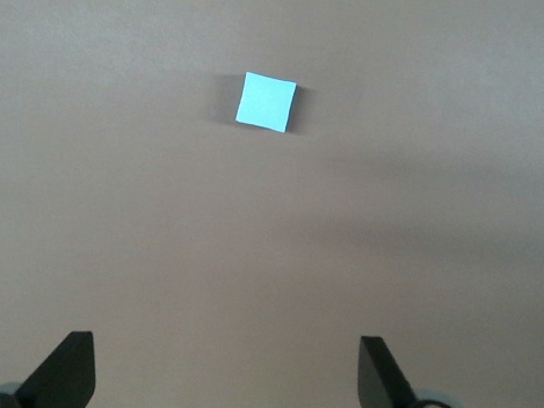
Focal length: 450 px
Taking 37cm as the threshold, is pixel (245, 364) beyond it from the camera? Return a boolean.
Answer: true
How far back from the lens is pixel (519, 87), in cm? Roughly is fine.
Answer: 58cm.
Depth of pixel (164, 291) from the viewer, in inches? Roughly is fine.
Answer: I'd say 25in.
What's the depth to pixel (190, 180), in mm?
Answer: I'd say 605mm.
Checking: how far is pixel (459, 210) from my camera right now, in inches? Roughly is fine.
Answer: That's 24in.
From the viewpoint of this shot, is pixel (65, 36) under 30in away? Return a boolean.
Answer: true
